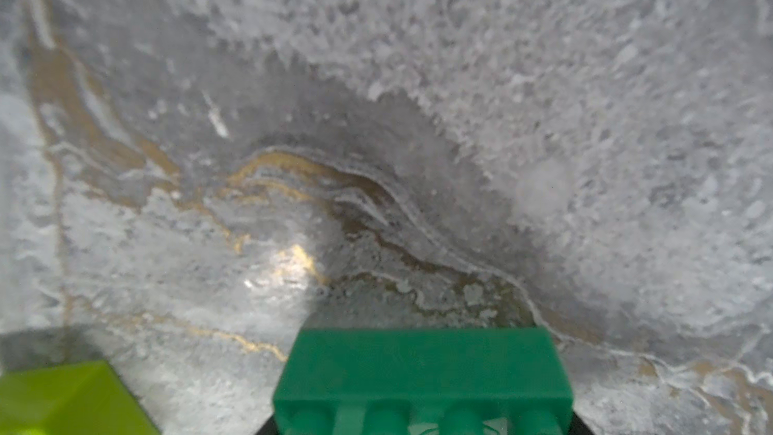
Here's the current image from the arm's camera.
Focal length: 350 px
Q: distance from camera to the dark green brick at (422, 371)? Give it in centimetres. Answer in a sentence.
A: From the lens, the dark green brick at (422, 371) is about 7.5 centimetres away.
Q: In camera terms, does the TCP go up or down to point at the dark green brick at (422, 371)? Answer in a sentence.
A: In image space, the end effector points at the dark green brick at (422, 371) after moving up.
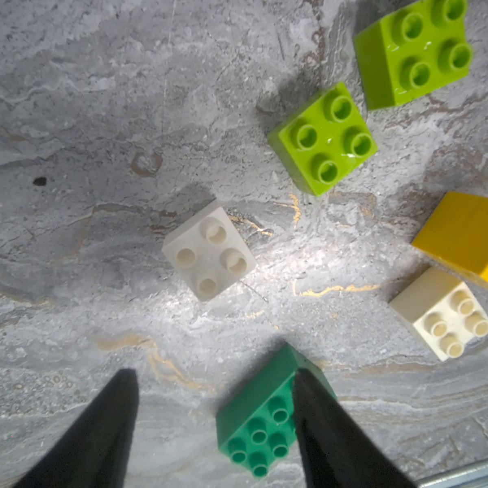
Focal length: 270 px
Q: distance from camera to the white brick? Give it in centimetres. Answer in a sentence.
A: From the lens, the white brick is about 11.8 centimetres away.
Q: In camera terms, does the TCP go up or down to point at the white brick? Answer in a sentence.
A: In image space, the end effector points at the white brick after moving up.
